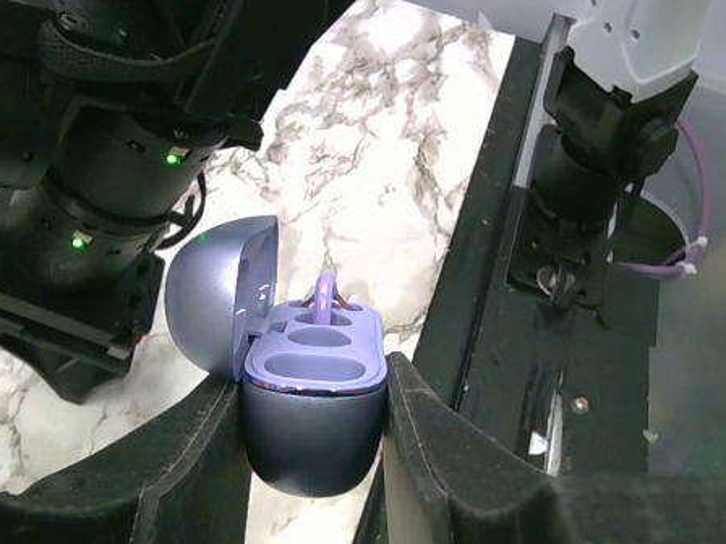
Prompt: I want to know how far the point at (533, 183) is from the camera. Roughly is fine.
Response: around 52 cm

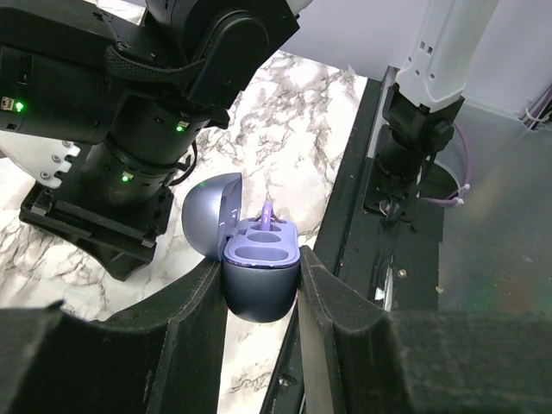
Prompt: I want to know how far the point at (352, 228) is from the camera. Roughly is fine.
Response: around 45 cm

